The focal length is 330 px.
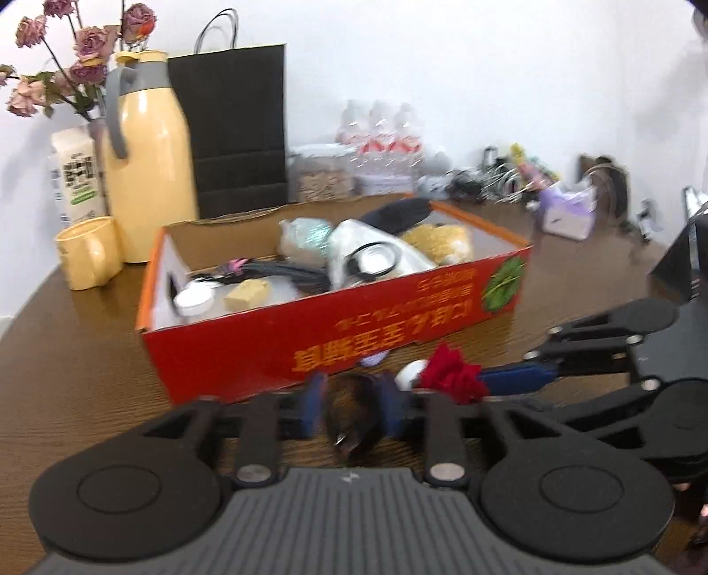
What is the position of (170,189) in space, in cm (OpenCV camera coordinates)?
(-25.4, -14.7, 39.3)

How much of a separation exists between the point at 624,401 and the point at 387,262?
0.704 ft

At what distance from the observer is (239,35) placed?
0.486m

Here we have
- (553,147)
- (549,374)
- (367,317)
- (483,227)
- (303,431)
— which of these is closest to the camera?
(303,431)

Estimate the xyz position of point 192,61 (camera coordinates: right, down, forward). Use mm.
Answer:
(-277, -406, 415)

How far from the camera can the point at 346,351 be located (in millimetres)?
224

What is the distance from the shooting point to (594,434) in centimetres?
9.3

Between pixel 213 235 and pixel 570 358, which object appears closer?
pixel 570 358

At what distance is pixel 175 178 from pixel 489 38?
0.855 m

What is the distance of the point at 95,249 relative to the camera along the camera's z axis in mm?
308

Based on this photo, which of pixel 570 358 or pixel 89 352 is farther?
pixel 89 352

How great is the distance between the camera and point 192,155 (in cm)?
49.2

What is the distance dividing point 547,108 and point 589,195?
0.376 metres

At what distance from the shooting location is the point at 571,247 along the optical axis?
501mm

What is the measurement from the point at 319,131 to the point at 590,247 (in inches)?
23.90

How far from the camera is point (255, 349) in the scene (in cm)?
18.8

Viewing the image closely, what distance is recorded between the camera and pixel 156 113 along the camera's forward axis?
337 mm

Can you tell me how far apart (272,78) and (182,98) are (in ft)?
0.533

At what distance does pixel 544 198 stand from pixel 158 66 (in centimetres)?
72.9

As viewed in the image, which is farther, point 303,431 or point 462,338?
point 462,338

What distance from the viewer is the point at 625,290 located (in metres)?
0.360

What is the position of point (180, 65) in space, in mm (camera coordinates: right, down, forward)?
(-297, -400, 411)

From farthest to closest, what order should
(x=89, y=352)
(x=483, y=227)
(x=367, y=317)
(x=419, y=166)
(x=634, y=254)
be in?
(x=419, y=166)
(x=634, y=254)
(x=483, y=227)
(x=89, y=352)
(x=367, y=317)
